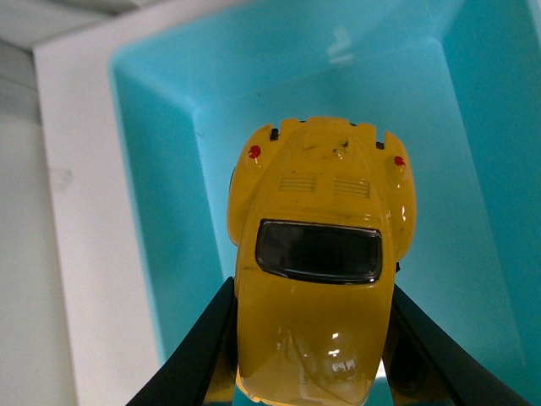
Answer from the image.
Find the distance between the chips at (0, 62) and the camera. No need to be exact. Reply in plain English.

I can't tell, because I don't see any chips.

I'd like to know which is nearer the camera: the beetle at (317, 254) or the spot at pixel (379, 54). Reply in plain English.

The beetle at (317, 254) is closest.

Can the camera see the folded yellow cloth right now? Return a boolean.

False

